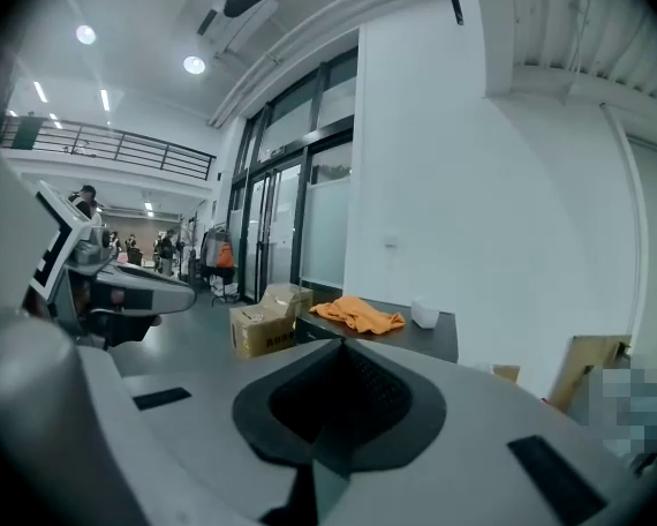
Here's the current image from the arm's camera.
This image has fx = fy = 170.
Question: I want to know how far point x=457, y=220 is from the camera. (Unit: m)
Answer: 0.94 meters

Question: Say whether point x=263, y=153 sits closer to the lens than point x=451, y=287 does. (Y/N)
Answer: N

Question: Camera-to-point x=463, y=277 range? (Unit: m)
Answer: 0.92 meters

